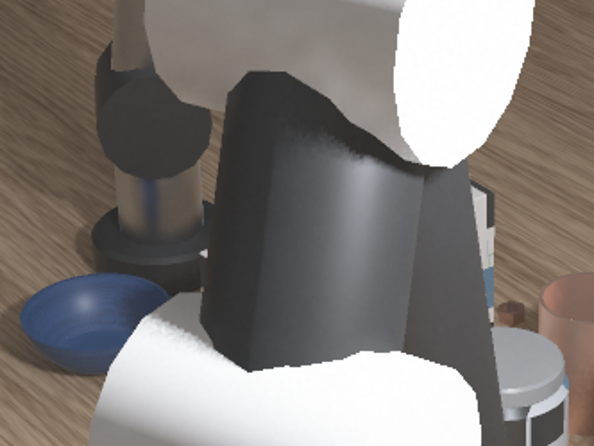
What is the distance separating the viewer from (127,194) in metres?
1.71

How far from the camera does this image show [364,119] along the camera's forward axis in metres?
0.82

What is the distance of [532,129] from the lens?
1962 millimetres

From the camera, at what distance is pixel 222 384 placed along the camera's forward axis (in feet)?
2.69
